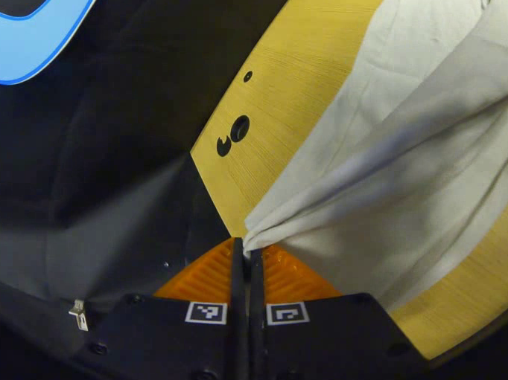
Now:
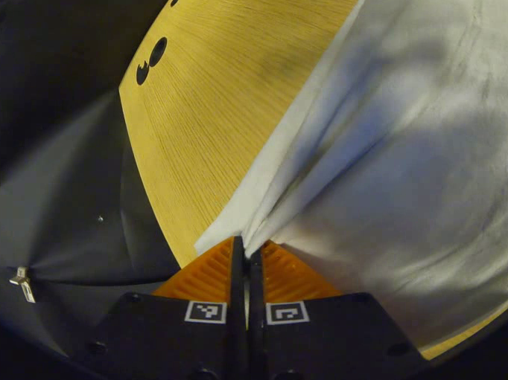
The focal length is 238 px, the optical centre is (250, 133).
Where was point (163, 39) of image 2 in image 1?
[244, 117]
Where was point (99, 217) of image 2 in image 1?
[165, 263]
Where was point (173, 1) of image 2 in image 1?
[246, 77]
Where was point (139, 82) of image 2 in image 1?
[221, 154]
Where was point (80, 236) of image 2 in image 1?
[143, 282]
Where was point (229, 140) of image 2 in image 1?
hidden
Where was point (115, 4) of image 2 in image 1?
[194, 77]
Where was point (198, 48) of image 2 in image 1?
[291, 137]
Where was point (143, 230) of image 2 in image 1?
hidden
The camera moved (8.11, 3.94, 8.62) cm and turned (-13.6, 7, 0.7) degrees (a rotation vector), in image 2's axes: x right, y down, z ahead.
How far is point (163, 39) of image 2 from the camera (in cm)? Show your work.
In image 1: (244, 117)
Lens distortion: too large to triangulate
Estimated depth ≈ 36.6 cm
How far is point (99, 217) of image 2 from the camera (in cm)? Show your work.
In image 1: (165, 263)
Lens distortion: too large to triangulate
Estimated depth ≈ 45.4 cm
